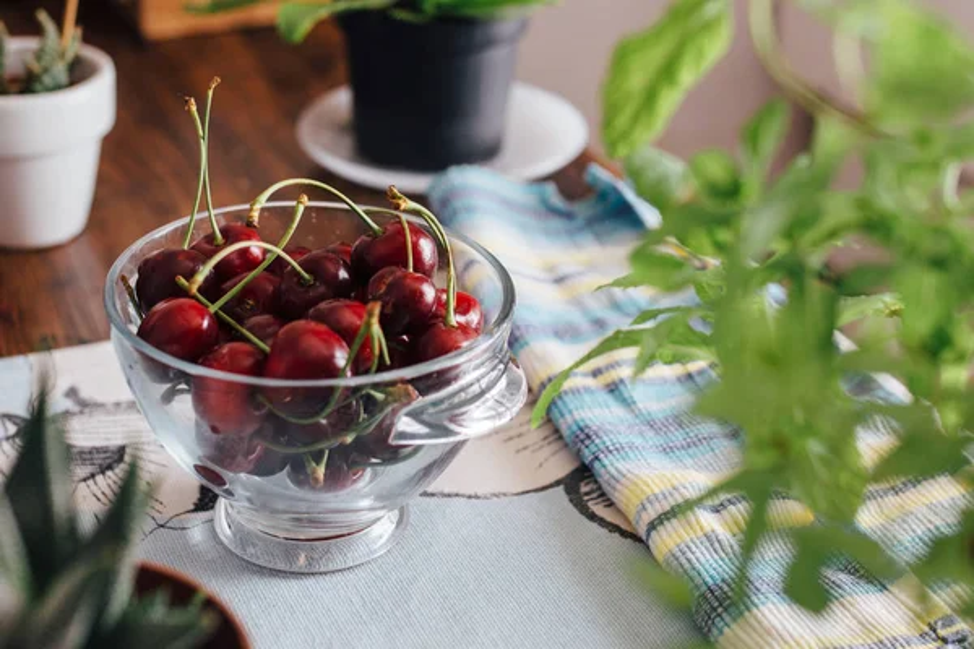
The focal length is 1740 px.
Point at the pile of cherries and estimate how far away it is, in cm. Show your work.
Pixel: (302, 338)
Endpoints: (146, 364), (478, 305)
Size in pixels = √((478 − 146)² + (364 − 305)²) = 337 px
Real size ≈ 10.3 cm
Depth = focal length × real size ÷ size in pixels = 1740 × 10.3 ÷ 337 = 53.2 cm
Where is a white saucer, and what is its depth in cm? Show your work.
Pixel: (518, 154)
Endpoints: (301, 145), (586, 135)
Size in pixels = √((586 − 301)² + (145 − 135)²) = 285 px
Real size ≈ 14.5 cm
Depth = focal length × real size ÷ size in pixels = 1740 × 14.5 ÷ 285 = 88.5 cm
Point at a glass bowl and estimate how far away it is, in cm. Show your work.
Pixel: (325, 450)
Endpoints: (150, 424), (523, 401)
Size in pixels = √((523 − 150)² + (424 − 401)²) = 374 px
Real size ≈ 11.5 cm
Depth = focal length × real size ÷ size in pixels = 1740 × 11.5 ÷ 374 = 53.5 cm
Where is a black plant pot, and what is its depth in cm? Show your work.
Pixel: (429, 88)
Endpoints: (353, 90), (510, 86)
Size in pixels = √((510 − 353)² + (90 − 86)²) = 157 px
Real size ≈ 7.4 cm
Depth = focal length × real size ÷ size in pixels = 1740 × 7.4 ÷ 157 = 82.0 cm
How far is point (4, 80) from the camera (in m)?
0.761
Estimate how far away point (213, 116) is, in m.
0.924
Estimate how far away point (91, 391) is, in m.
0.646
